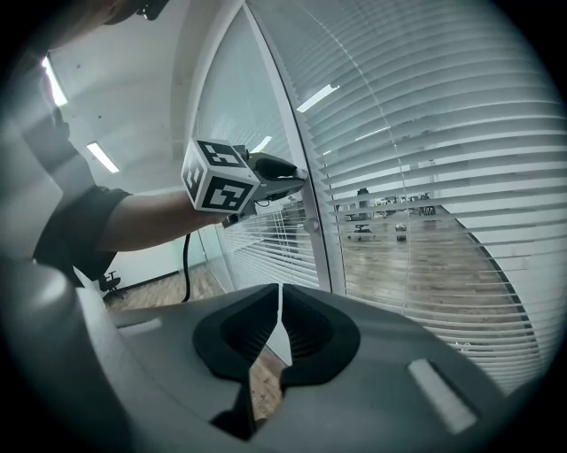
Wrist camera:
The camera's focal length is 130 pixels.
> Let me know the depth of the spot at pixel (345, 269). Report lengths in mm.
Approximately 254 millimeters.
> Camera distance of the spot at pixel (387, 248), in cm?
Approximately 18.8 centimeters.
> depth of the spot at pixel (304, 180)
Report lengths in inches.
Approximately 10.0 inches.
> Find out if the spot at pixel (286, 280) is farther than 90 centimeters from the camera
No.
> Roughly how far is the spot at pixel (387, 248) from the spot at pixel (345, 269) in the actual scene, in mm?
Approximately 97 millimeters.
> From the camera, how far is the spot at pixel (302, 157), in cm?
Approximately 25.1 centimeters.
